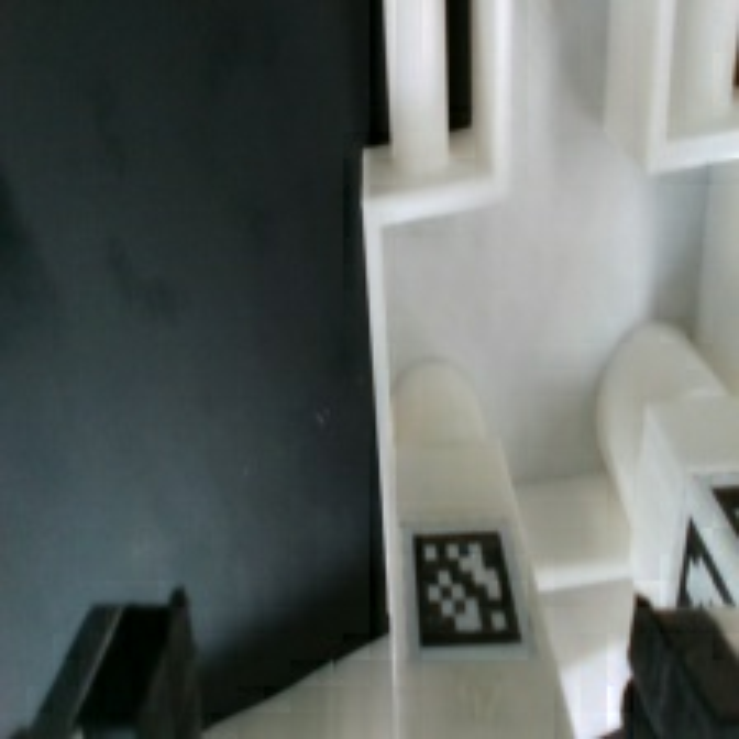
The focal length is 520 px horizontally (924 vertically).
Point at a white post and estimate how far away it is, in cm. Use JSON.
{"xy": [420, 34], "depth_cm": 12.6}
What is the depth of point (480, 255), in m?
0.155
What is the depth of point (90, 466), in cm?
17.4
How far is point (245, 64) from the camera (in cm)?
14.3
